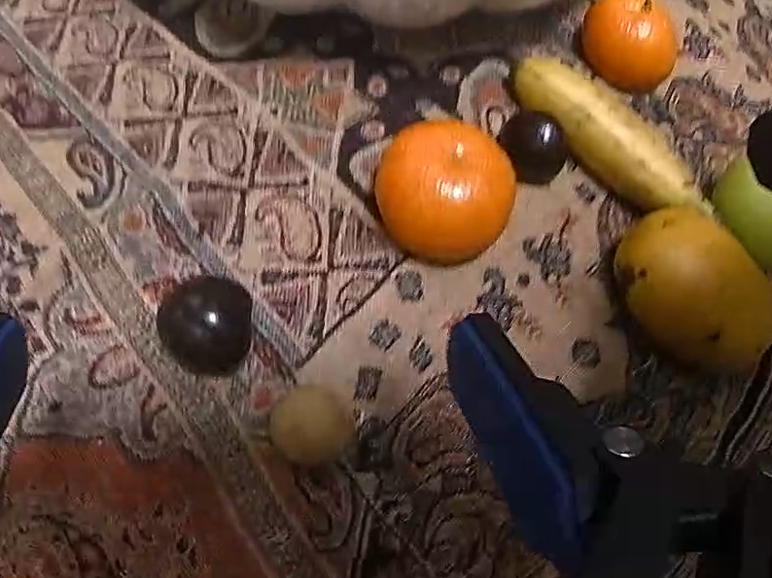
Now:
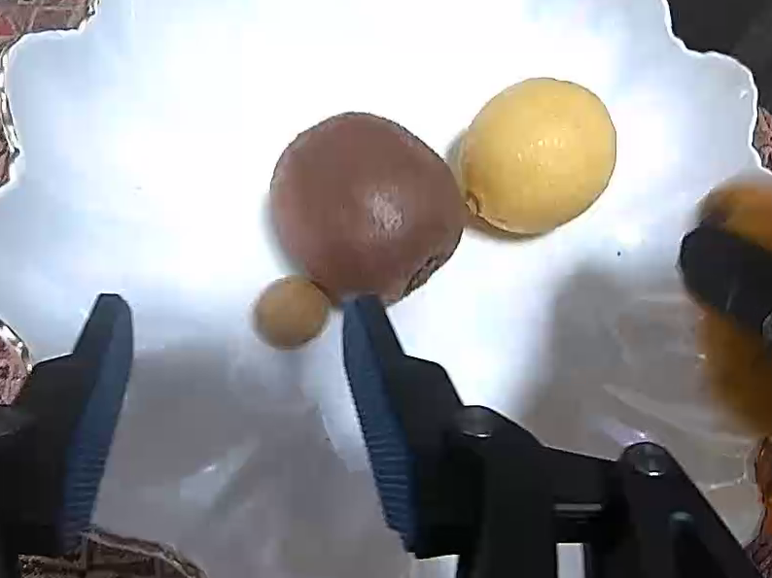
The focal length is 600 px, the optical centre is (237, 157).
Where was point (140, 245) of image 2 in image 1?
out of view
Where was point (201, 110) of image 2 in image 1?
out of view
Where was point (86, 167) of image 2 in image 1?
out of view
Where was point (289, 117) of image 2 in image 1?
out of view
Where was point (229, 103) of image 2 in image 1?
out of view
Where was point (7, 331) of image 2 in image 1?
out of view
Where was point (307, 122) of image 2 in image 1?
out of view
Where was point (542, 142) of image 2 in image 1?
out of view
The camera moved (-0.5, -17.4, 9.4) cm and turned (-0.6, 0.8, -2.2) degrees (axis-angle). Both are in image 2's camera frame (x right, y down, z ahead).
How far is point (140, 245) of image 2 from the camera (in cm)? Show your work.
Same point in image 1: out of view, so can't triangulate
Depth ≈ 19.3 cm
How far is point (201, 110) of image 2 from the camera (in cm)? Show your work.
Same point in image 1: out of view, so can't triangulate
Depth ≈ 22.4 cm
